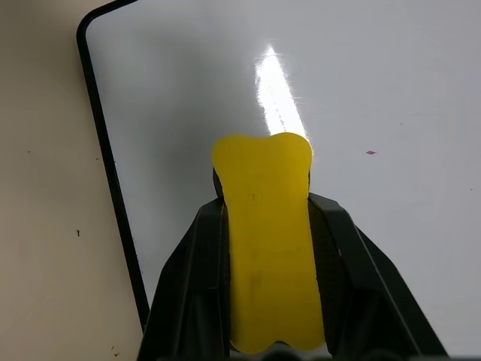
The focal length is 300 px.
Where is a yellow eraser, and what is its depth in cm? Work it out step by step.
Location: (267, 226)
Edges: (260, 138), (275, 340)
Apparent size = sqrt((275 - 260)^2 + (340 - 138)^2) = 203 px
Real size ≈ 5.8 cm
Depth = focal length * real size / apparent size = 300 * 5.8 / 203 = 8.6 cm
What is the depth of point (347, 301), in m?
0.062
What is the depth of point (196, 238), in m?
0.070
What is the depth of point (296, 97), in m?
0.136
